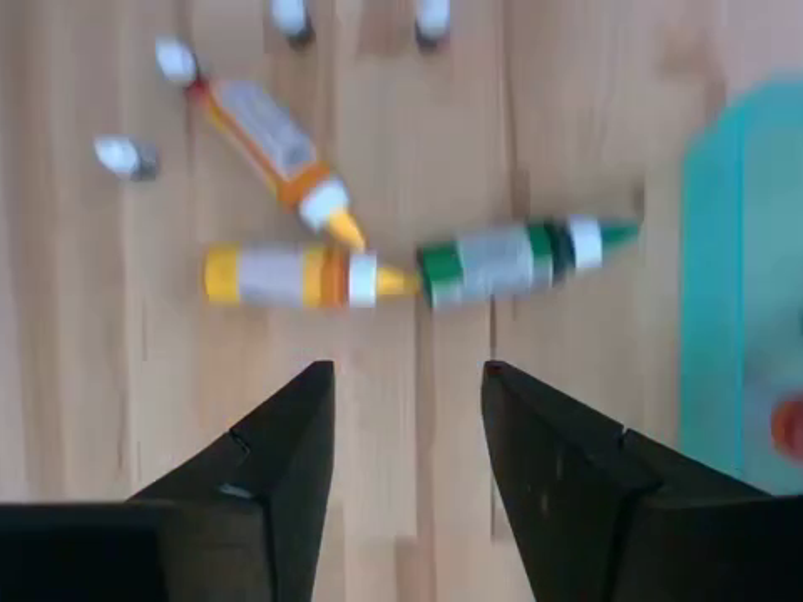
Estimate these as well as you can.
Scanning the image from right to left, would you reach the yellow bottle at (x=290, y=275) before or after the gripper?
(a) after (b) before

a

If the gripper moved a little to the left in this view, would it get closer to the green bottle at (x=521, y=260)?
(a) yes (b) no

b

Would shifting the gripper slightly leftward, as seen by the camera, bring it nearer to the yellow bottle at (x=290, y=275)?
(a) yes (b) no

a

